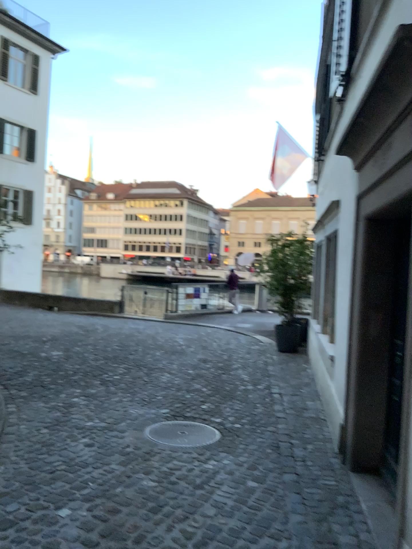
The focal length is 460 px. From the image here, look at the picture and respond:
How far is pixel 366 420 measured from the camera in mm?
3500

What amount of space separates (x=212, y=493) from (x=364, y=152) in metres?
2.58

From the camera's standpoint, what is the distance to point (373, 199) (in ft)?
10.2

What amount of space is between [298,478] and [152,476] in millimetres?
1081

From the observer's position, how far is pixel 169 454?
3697mm

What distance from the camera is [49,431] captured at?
3.99 meters

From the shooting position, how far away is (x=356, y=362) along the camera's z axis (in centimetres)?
357

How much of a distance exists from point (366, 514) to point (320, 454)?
38.3 inches

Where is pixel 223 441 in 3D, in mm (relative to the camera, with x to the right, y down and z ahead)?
(159, 1531, 4070)

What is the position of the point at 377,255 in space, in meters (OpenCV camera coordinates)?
(1.33, -0.10, 3.55)

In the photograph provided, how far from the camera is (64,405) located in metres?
4.66

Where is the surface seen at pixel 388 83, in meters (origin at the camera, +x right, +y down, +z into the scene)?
(0.96, -0.96, 2.40)

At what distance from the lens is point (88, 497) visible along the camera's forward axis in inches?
115

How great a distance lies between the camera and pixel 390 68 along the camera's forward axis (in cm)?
224

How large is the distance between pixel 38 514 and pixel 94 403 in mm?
2163

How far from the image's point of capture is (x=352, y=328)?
12.1 ft
